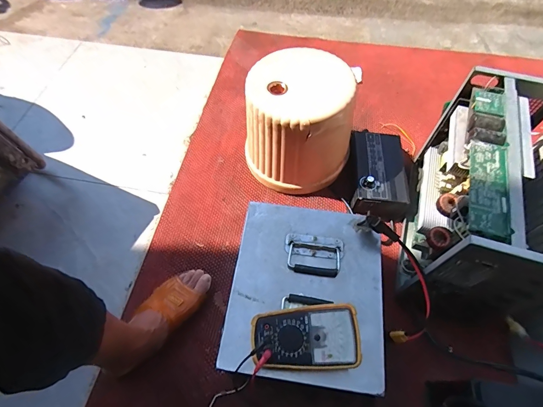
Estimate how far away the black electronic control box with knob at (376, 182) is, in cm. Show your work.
Opposite edges: (385, 134), (384, 220)
True size ≈ 23.2 cm
Apparent size = √((385 - 384)² + (220 - 134)²) = 86 px
Focal length ≈ 320 px
Depth = focal length · true size / apparent size = 320 · 23.2 / 86 = 86.3 cm
